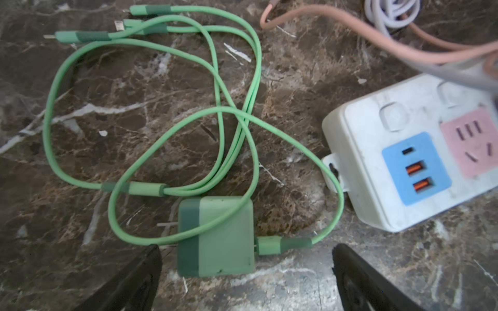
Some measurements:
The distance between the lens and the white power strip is four inches.
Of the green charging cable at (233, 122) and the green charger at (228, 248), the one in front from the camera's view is the green charger.
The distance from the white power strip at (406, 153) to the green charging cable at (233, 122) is five inches.
